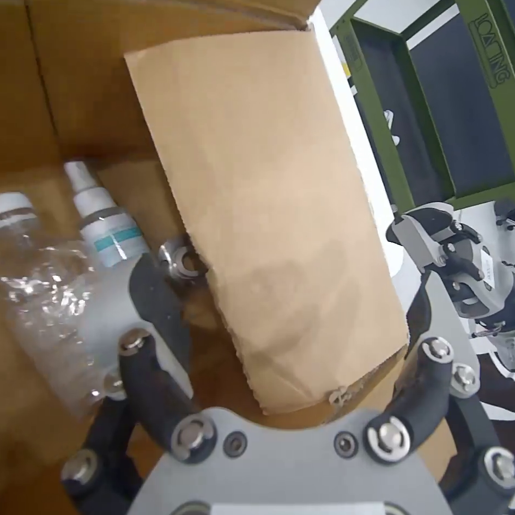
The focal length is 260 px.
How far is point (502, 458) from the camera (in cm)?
6.2
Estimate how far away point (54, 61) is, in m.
0.114
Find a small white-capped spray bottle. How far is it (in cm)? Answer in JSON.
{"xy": [103, 225], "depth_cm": 18.4}
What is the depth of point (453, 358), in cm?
7.9
